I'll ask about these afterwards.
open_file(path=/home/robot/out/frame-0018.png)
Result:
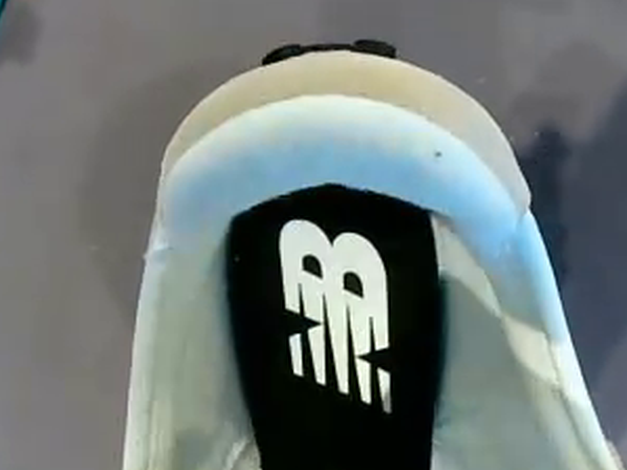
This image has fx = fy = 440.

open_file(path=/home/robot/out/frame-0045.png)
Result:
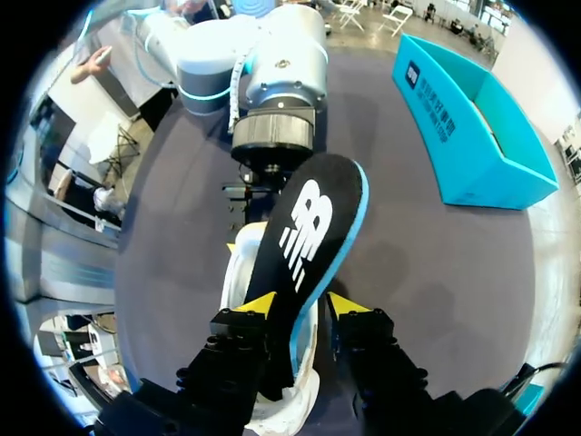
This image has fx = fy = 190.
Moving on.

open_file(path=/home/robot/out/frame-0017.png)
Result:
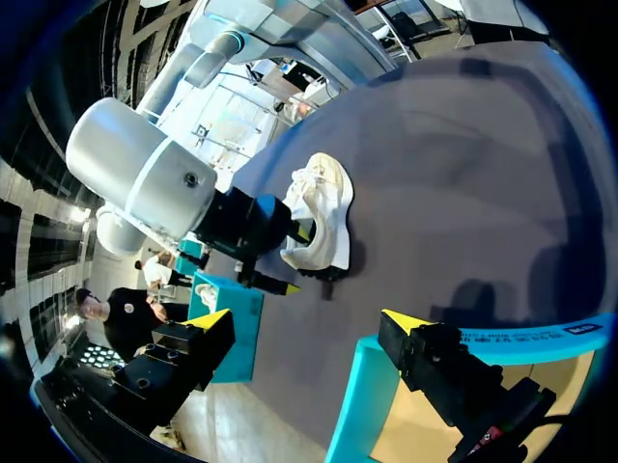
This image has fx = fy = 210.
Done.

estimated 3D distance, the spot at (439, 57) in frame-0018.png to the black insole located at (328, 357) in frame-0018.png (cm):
12.1
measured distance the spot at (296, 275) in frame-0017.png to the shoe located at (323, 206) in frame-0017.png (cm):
19.5
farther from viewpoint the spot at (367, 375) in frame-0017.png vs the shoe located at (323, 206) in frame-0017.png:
shoe located at (323, 206) in frame-0017.png
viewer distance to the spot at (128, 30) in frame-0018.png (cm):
16.4
